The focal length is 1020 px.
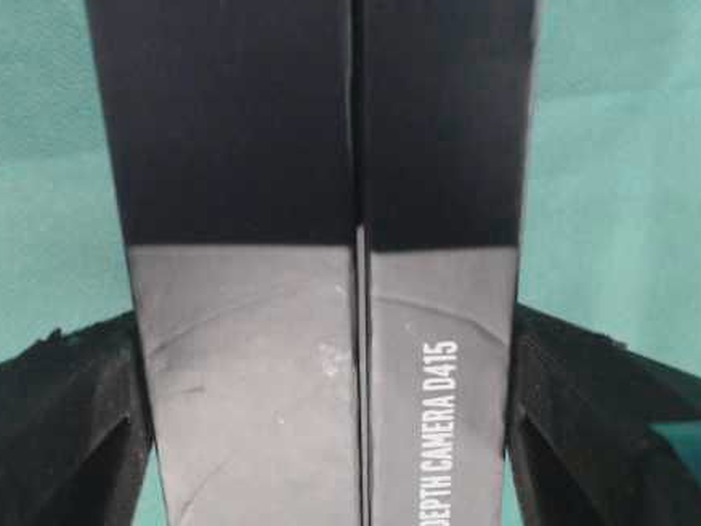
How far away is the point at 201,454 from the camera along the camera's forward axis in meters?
0.145

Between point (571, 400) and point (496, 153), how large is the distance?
0.031 metres

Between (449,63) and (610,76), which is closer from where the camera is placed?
(449,63)

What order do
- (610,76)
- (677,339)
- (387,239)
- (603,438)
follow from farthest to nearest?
(677,339) → (610,76) → (387,239) → (603,438)

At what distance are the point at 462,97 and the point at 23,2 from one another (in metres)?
0.115

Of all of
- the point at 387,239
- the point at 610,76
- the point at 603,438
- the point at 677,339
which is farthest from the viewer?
the point at 677,339

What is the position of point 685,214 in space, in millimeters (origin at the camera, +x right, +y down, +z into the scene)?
(80, -12, 246)

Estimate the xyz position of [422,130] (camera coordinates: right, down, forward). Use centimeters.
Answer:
(0.9, -1.6, 12.5)

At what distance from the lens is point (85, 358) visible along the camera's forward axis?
0.128 meters

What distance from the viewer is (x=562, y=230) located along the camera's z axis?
24.4 cm

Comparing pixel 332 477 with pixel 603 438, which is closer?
pixel 603 438

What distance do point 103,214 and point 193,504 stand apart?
3.81 inches

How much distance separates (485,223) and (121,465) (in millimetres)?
60

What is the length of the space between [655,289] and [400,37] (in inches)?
6.19

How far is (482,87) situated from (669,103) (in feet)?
0.395

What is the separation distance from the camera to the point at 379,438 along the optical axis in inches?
5.73

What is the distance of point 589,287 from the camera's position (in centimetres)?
25.4

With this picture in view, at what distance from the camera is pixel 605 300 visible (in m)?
0.257

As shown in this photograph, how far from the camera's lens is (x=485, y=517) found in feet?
0.500

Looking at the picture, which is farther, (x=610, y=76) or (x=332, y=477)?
(x=610, y=76)

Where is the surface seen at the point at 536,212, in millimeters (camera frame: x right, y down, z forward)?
(43, -12, 241)

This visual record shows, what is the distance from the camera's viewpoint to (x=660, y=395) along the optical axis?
0.113m

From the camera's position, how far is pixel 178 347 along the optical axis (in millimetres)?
137
